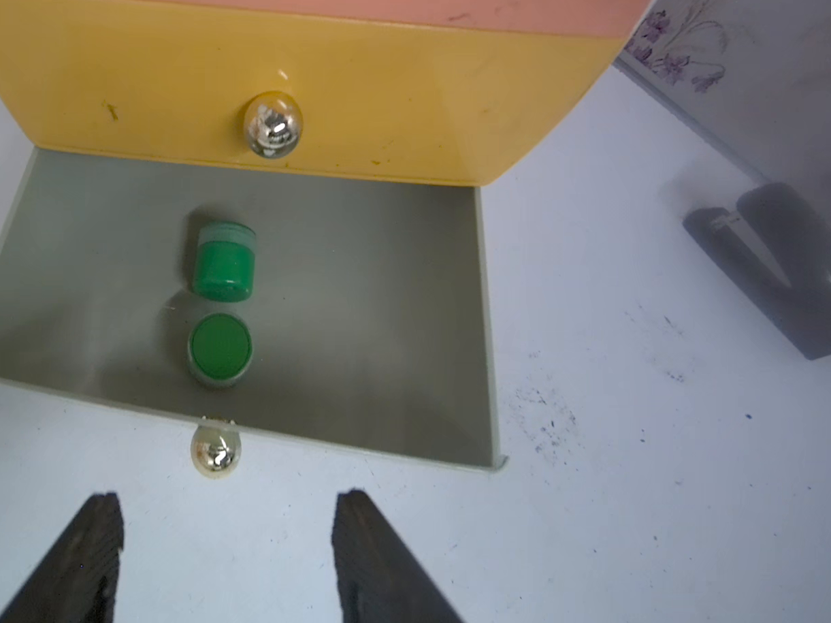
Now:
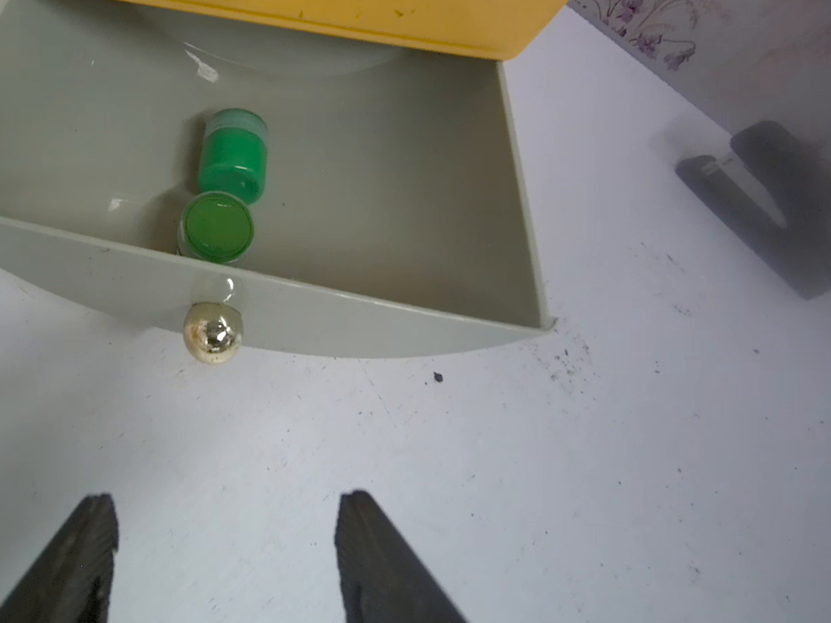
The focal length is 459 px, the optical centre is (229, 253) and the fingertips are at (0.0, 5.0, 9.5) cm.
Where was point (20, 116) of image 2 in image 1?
[50, 260]
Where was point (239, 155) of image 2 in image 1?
[230, 269]
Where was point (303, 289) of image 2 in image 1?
[291, 438]
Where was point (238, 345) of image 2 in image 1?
[237, 464]
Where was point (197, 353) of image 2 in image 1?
[202, 469]
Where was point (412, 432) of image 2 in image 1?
[401, 505]
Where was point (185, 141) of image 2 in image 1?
[184, 239]
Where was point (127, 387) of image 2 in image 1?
[150, 468]
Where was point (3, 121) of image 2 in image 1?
[35, 271]
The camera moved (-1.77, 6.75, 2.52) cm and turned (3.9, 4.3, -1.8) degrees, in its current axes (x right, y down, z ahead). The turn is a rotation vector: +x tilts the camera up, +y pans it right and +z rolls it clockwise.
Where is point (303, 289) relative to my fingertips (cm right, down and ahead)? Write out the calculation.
Match in image 1: (291, 438)
Lens distortion: small
Without the rotation = (291, 438) rotated by (-3.9, -4.3, 1.8) degrees = (251, 475)
Disparity in y = 475 - 289 = 186 px
Pixels from centre = 475 - 253 = 222 px
Depth = (focal length * move down - pixels from centre * move ahead) / disparity = (459 * 6.75 - 222 * 2.52) / 186 = (3098.25 - 559.44) / 186 = 2538.81 / 186 = 13.6 cm
Right of the camera = (x - centre x) * depth / focal length = (303 - 229) * 13.6 / 459 = 2.2 cm
Down from the camera = (y - centre y) * depth / focal length = (289 - 253) * 13.6 / 459 = 1.1 cm
Offset = (right, down, depth) - fingertips = (2.2, 1.1, 13.6) - (0.0, 5.0, 9.5) = (2.2, -3.9, 4.1) cm
Between the fingers? no
